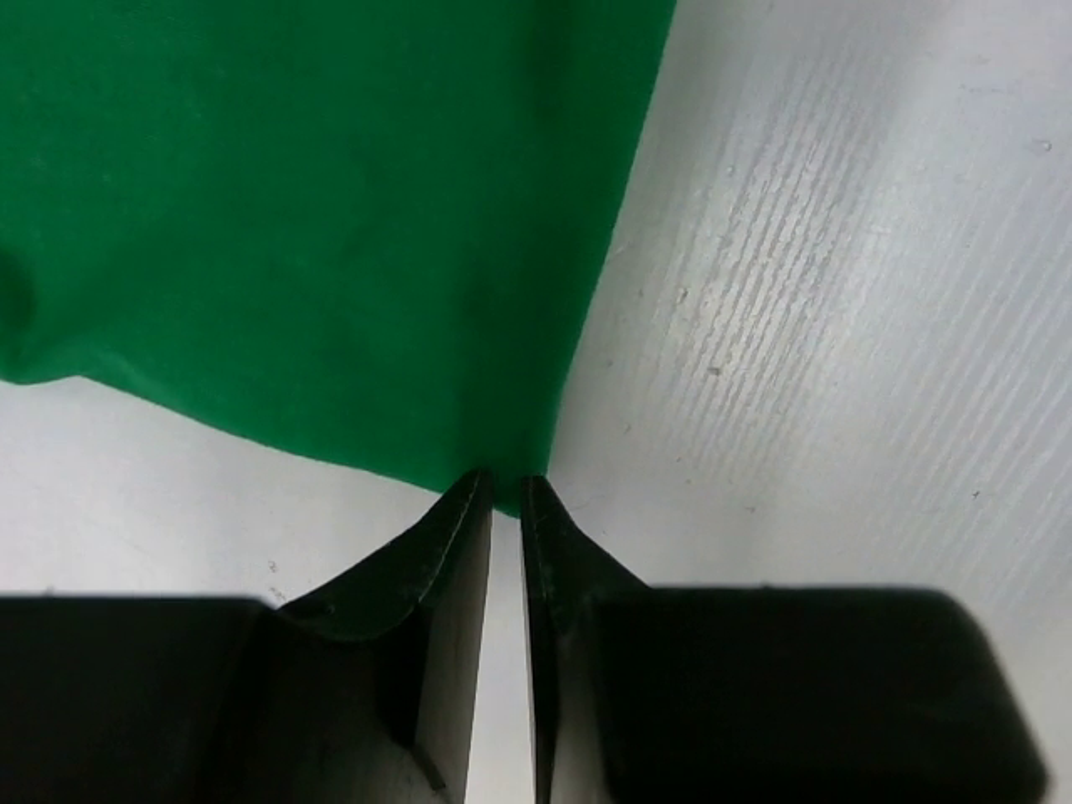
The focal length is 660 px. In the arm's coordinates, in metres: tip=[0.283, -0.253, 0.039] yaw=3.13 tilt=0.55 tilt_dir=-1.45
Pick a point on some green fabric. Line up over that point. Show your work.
Green fabric: pixel (310, 225)
Where the gripper would land: (511, 461)
Gap right in the image ≈ -0.043 m
Gap up in the image ≈ 0.057 m
Image right, in the arm's axes = (cos(yaw), sin(yaw)) = (cos(3.13), sin(3.13)) = (-1.000, 0.012)
Image up, in the arm's axes = (-sin(yaw), cos(yaw)) = (-0.012, -1.000)
Move = gap right · image right + gap up · image up = -0.043 · (-1.000, 0.012) + 0.057 · (-0.012, -1.000) = (0.042, -0.058) m
New position = tip + move = (0.283, -0.253) + (0.042, -0.058) = (0.325, -0.311) m
Length of the move = √(0.042² + (-0.058)²) = 0.072 m
Lined up before the move (within 0.02 m)? 0.072 ≥ 0.02, so no
